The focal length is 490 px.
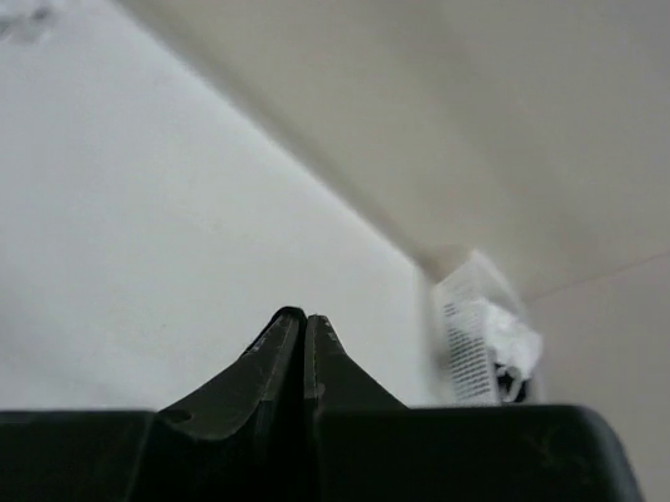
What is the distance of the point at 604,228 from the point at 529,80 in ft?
1.191

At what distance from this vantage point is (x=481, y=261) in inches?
38.58

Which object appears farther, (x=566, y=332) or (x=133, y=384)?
(x=566, y=332)

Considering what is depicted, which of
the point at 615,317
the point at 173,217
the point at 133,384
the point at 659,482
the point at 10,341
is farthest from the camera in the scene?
the point at 615,317

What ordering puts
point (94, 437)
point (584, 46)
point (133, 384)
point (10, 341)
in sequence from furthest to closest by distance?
1. point (584, 46)
2. point (133, 384)
3. point (10, 341)
4. point (94, 437)

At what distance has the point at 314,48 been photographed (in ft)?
2.167

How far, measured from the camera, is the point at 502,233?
3.041ft

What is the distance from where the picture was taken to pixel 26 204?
0.405 metres

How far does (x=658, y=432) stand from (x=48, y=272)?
3.016ft

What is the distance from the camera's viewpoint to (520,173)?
80.8 centimetres

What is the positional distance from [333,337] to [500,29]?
623 millimetres

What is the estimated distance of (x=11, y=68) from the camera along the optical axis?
44.3 centimetres

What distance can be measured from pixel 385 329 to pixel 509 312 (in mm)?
400

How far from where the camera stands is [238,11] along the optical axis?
2.060 feet

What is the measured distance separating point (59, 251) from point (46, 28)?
0.811 ft

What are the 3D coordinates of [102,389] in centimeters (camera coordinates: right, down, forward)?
(-19.4, 11.6, 39.4)

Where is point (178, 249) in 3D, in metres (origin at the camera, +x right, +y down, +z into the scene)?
(-0.167, -0.001, 0.515)

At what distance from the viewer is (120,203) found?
0.480 m

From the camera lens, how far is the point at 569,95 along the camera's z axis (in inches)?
27.29

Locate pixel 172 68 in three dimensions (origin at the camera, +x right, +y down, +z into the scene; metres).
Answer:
(-0.208, -0.233, 0.622)

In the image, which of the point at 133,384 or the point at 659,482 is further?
the point at 659,482

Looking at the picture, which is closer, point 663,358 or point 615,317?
point 663,358

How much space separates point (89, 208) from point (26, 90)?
4.86 inches
